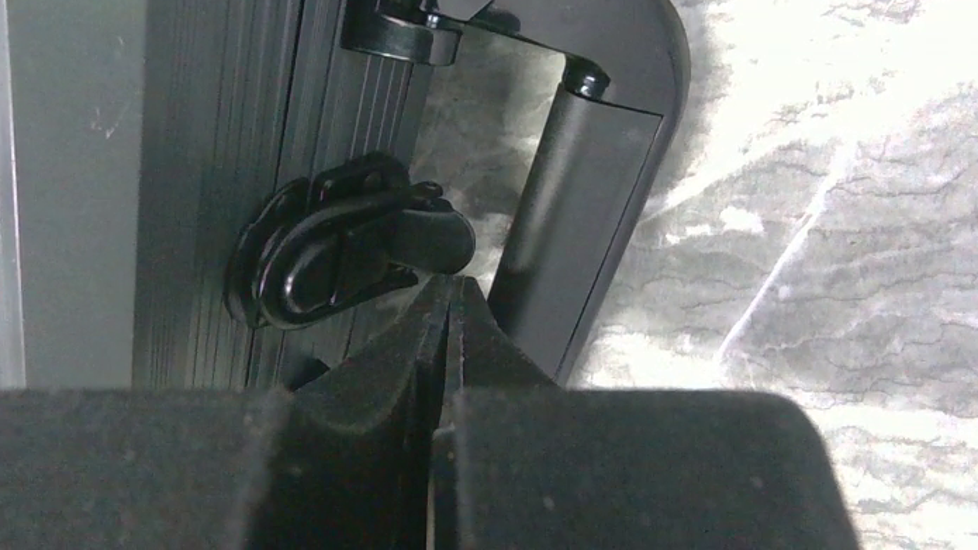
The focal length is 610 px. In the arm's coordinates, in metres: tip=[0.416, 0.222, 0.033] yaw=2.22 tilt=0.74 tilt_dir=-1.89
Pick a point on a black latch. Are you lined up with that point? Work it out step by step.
Black latch: pixel (339, 244)
Going straight down, the gripper lands at: (491, 258)
Gap right in the picture: about -0.007 m
Gap up in the picture: about 0.019 m
Picture right, in the arm's axes = (cos(yaw), sin(yaw)) = (cos(2.22), sin(2.22)) = (-0.605, 0.797)
Picture up, in the arm's axes = (-sin(yaw), cos(yaw)) = (-0.797, -0.605)
Move = gap right * picture right + gap up * picture up = -0.007 * (-0.605, 0.797) + 0.019 * (-0.797, -0.605) = (-0.011, -0.017) m
New position = tip + move = (0.416, 0.222) + (-0.011, -0.017) = (0.405, 0.205) m
Length of the move = sqrt((-0.011)^2 + (-0.017)^2) = 0.02025 m
Lined up (within 0.02 m)? 0.02025 >= 0.02, so no
